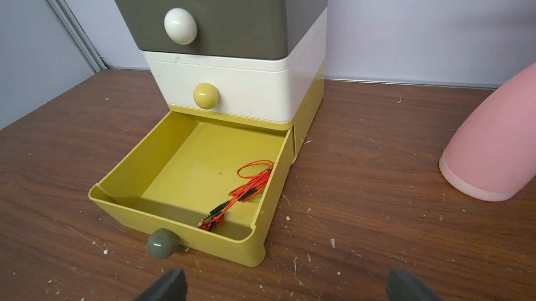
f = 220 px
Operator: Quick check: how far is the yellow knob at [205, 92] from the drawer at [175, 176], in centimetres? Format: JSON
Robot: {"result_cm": 13.9}
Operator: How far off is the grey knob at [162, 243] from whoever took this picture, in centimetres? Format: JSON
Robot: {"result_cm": 22.2}
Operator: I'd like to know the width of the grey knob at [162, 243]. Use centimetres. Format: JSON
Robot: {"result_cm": 2.8}
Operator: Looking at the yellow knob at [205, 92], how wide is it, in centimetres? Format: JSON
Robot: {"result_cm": 2.9}
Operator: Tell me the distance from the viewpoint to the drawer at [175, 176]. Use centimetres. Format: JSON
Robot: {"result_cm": 32.8}
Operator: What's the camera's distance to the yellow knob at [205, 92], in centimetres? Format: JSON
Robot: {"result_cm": 25.9}
